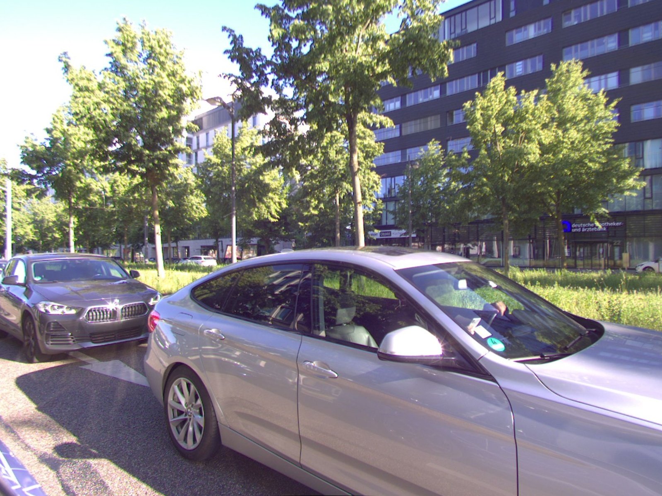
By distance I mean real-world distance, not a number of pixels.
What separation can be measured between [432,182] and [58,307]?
99.8 ft

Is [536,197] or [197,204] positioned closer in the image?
[536,197]

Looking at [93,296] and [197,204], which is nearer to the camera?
[93,296]

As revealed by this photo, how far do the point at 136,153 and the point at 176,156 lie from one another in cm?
139

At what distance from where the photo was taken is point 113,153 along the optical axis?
16.3 m

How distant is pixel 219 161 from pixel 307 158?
878 inches

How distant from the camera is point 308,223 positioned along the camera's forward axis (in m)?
36.9

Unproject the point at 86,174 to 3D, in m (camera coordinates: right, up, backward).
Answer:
(-13.86, 4.05, -23.15)

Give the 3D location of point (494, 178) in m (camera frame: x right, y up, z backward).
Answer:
(7.85, 3.26, -19.91)

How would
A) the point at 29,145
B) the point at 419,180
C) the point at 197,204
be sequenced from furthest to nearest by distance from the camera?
the point at 197,204 → the point at 419,180 → the point at 29,145

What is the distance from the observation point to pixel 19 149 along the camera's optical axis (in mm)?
21223

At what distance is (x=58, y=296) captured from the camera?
550 centimetres

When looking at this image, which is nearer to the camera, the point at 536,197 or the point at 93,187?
the point at 93,187

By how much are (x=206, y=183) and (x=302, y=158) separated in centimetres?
2279

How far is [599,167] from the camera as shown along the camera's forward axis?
27837 mm

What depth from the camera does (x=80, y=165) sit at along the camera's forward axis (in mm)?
23356

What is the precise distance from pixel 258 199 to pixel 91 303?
83.2 feet

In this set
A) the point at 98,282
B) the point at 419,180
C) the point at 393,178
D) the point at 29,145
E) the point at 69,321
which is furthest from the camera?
the point at 393,178

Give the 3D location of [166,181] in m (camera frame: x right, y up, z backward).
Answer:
(-6.53, 2.56, -16.33)

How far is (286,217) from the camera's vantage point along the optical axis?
45.2 metres

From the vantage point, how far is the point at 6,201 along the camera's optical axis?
3510cm

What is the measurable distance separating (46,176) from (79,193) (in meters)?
2.15

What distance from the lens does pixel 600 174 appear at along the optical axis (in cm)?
2457
